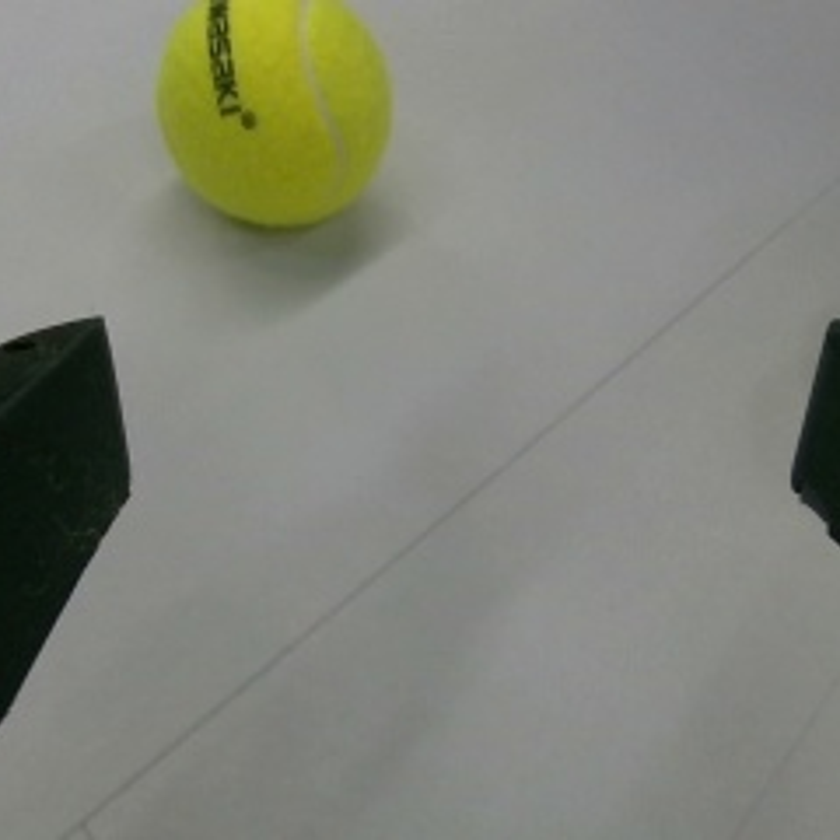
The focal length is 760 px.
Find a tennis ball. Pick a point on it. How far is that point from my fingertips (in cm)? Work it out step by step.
Where the fingertips would meet: at (446, 387), depth: about 10.8 cm
Tennis ball: at (274, 89), depth: about 18.6 cm
Forward = object depth - fingertip depth = 18.6 - 10.8 = 7.8 cm
Right of the fingertips: about -3.9 cm
Down from the fingertips: about -7.7 cm
Distance = sqrt(forward^2 + right^2 + down^2) = sqrt(7.8^2 + (-3.9)^2 + (-7.7)^2) = 11.6 cm
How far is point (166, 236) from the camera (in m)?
0.228
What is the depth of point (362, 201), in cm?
24.6
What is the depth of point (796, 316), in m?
0.246
